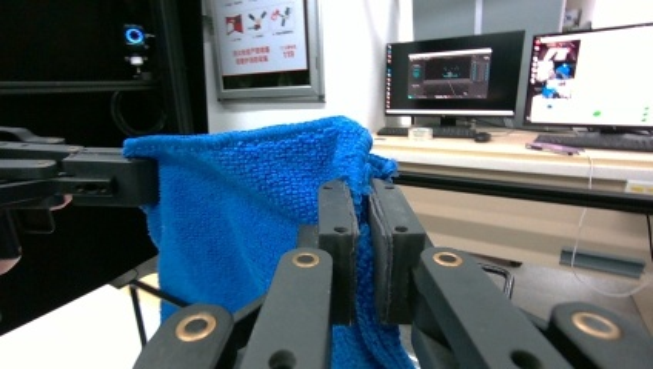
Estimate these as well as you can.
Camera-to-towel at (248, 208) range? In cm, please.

14.8 cm

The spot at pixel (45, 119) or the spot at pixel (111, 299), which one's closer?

the spot at pixel (111, 299)

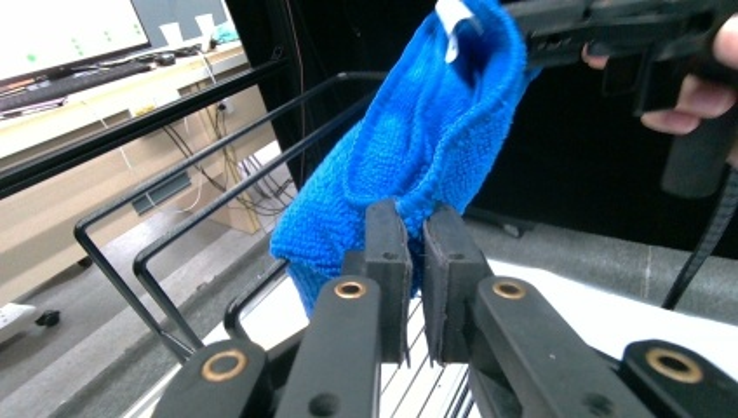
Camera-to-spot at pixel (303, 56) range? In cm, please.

122.8 cm

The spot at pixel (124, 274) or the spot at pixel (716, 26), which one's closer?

the spot at pixel (716, 26)

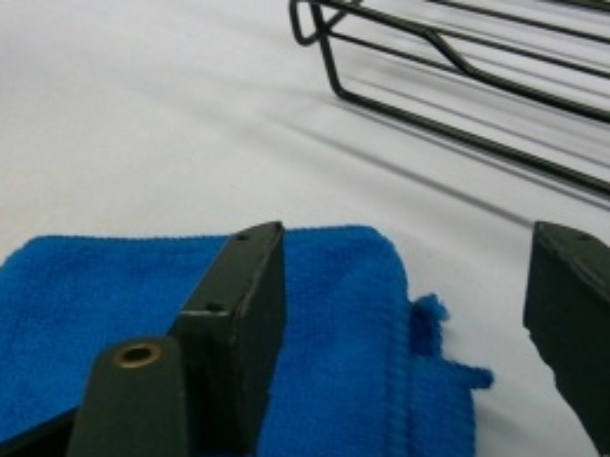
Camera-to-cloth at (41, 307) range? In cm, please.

17.6 cm

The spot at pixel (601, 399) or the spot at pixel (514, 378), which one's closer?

the spot at pixel (601, 399)

